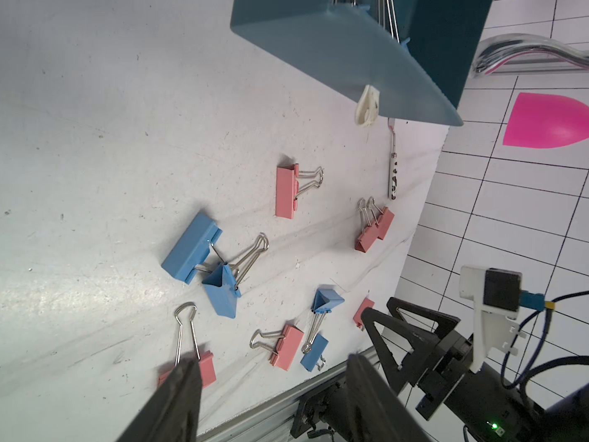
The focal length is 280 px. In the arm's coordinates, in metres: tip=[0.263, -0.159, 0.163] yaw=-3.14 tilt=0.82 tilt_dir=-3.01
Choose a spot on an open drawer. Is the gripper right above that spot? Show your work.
Open drawer: at (328, 43)
Where the gripper would land: (106, 231)
Offset right in the picture ≈ 0.068 m
Offset up in the picture ≈ 0.100 m
Picture right, in the arm's axes = (cos(yaw), sin(yaw)) = (cos(-3.14), sin(-3.14)) = (-1.000, -0.002)
Picture up, in the arm's axes = (-sin(yaw), cos(yaw)) = (0.002, -1.000)
Move = offset right × picture right + offset up × picture up = 0.068 × (-1.000, -0.002) + 0.100 × (0.002, -1.000) = (-0.068, -0.100) m
Target = tip + move = (0.263, -0.159) + (-0.068, -0.100) = (0.195, -0.259) m
Distance to move = √((-0.068)² + (-0.100)²) = 0.121 m
Lined up (within 0.02 m)? 0.121 ≥ 0.02, so no
